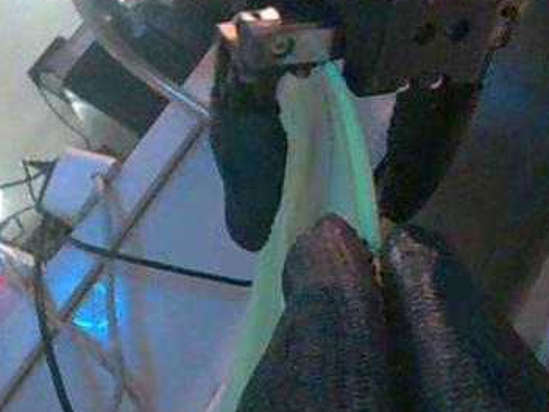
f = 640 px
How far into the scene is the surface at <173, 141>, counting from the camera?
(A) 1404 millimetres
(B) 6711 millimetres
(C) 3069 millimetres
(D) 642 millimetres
D
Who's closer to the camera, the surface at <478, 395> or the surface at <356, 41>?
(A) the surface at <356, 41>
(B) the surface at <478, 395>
B
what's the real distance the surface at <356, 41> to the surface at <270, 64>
21 millimetres
